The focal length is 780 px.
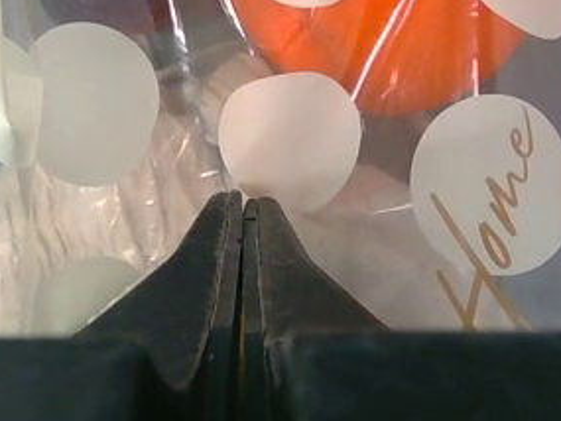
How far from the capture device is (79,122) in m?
0.145

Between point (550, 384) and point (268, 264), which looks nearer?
point (550, 384)

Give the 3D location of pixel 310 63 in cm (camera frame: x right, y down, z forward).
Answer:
(0.5, -2.7, 14.1)

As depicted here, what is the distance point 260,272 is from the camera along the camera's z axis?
10.3cm

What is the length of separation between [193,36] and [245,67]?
0.012 metres

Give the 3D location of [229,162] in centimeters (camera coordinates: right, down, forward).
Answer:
(-1.0, -0.9, 14.3)

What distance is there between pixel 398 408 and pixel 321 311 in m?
0.056

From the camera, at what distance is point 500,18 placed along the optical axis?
0.137 m

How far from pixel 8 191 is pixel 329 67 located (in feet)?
0.214

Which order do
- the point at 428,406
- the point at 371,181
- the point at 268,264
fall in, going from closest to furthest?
the point at 428,406 < the point at 268,264 < the point at 371,181

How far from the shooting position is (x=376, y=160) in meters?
0.140

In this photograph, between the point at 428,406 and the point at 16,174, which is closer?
the point at 428,406

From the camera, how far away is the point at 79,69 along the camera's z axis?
14.4 centimetres

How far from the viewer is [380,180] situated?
0.459 ft

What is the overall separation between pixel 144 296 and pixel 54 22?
2.81 inches

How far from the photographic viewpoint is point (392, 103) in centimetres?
14.0

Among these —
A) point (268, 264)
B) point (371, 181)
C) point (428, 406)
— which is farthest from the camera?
point (371, 181)

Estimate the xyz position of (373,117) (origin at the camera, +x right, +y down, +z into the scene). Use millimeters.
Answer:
(17, -17, 141)

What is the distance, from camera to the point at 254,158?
0.142 meters

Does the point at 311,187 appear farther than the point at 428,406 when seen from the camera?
Yes

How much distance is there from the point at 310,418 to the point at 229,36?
116 mm

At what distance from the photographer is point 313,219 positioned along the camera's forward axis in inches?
5.59
